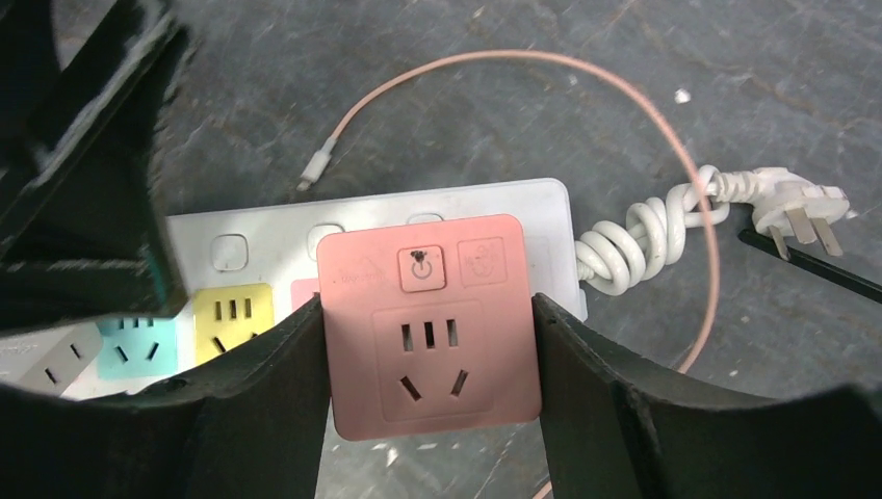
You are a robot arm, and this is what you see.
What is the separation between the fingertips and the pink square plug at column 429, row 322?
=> 1.0 in.
